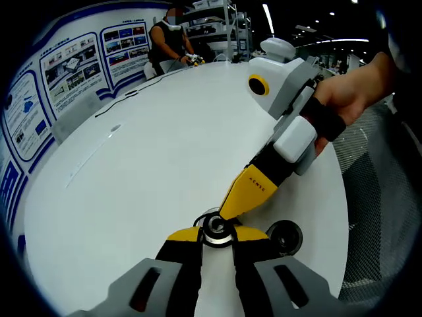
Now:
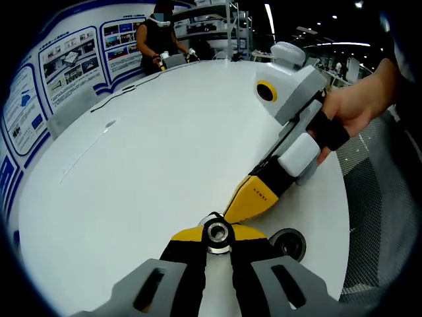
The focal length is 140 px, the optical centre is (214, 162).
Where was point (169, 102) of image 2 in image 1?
[171, 106]
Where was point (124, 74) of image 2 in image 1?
[126, 79]
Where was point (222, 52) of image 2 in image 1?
[222, 54]
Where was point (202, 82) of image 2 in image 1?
[203, 84]
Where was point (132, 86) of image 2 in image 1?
[134, 91]
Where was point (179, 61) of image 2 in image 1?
[181, 65]
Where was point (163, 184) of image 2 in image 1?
[167, 182]
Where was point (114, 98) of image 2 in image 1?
[118, 102]
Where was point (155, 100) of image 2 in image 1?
[158, 103]
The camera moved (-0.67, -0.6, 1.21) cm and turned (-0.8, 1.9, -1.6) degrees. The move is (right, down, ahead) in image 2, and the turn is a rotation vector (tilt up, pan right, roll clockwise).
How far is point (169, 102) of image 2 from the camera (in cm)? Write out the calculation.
Match in image 1: (171, 106)
Lens distortion: too large to triangulate
Depth by eye ≈ 38.9 cm
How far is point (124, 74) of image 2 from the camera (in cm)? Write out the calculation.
Match in image 1: (126, 79)
Lens distortion: too large to triangulate
Depth by eye ≈ 161.8 cm
